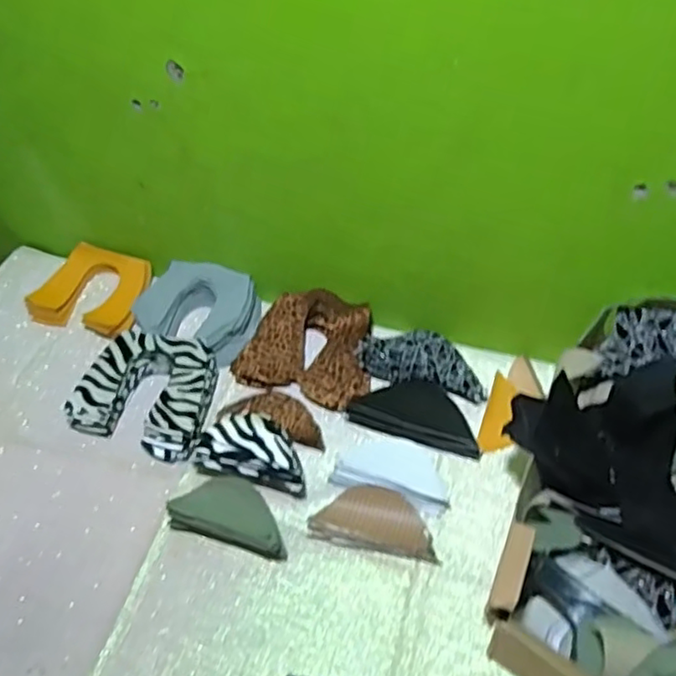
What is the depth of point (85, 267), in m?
0.89
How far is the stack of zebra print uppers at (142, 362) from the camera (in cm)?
77.2
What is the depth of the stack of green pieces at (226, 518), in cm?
64.8
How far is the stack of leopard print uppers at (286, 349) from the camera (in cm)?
79.1
